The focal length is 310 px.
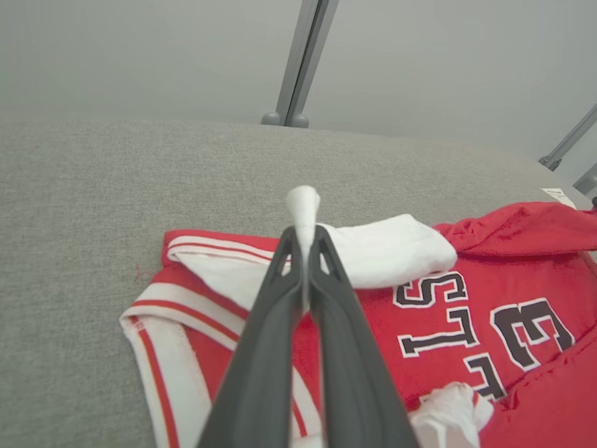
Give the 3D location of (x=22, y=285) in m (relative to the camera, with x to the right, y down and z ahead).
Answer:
(-0.140, 0.031, 0.156)

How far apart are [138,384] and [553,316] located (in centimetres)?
28.7

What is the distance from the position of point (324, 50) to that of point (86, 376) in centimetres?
61.9

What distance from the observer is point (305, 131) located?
0.37m

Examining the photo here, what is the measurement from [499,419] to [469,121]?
88.0cm

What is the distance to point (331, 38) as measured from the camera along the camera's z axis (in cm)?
56.5

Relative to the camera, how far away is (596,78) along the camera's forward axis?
85.6 centimetres

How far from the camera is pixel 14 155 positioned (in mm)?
219

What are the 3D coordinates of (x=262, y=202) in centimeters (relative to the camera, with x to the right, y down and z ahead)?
(-2.8, -1.7, 24.3)

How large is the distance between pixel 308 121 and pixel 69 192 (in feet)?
1.84

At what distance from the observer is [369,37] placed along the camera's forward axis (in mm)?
581

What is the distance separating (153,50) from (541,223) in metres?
0.59

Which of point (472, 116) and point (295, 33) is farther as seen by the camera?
point (472, 116)

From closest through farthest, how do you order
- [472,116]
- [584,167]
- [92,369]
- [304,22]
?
1. [92,369]
2. [304,22]
3. [472,116]
4. [584,167]

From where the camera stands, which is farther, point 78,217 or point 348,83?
point 348,83

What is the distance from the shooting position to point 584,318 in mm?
235

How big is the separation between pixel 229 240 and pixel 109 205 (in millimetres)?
87

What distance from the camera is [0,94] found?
47.7 cm

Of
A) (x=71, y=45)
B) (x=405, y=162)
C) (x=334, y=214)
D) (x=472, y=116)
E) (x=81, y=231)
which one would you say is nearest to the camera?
(x=81, y=231)

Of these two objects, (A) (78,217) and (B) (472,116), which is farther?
(B) (472,116)

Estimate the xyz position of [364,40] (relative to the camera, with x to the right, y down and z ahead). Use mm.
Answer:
(131, -366, 585)

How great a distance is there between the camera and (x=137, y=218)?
7.98 inches

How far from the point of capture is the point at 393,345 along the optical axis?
0.586ft
